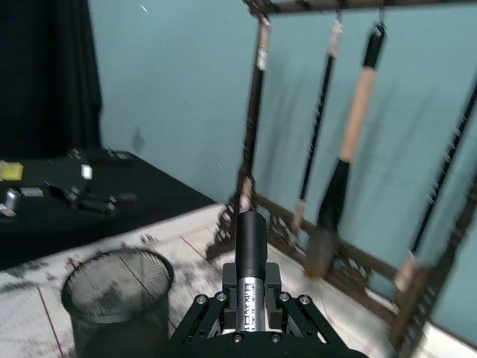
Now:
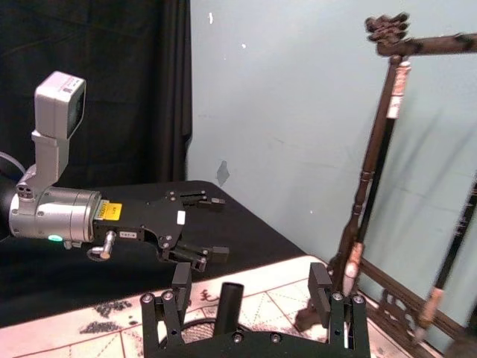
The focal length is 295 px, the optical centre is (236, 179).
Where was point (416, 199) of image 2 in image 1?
[296, 142]
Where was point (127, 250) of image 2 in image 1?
[39, 219]
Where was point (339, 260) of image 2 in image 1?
[236, 197]
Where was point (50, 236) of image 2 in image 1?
out of view
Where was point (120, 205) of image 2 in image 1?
[20, 166]
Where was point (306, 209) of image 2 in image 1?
[216, 164]
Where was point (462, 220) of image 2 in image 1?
[312, 146]
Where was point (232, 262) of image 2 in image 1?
[150, 217]
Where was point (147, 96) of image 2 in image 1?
[44, 64]
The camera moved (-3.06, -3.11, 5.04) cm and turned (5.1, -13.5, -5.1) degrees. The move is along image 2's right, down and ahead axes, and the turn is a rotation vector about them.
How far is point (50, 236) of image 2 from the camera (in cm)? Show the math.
Same point in image 1: out of view, so can't triangulate
Depth by eye: about 29.9 cm
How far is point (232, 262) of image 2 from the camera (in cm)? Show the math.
Same point in image 1: (150, 217)
Lens distortion: small
Without the rotation = (150, 217) rotated by (-5.1, 13.5, 5.1) degrees = (217, 237)
Shift in y = 237 - 262 = -25 px
Pixels from centre = 237 - 179 = 58 px
Depth = (focal length * move down - pixels from centre * move ahead) / shift = (295 * (-3.11) - 58 * 5.04) / (-25) = (-917.45 - 292.32) / (-25) = -1209.77 / (-25) = 48.4 cm
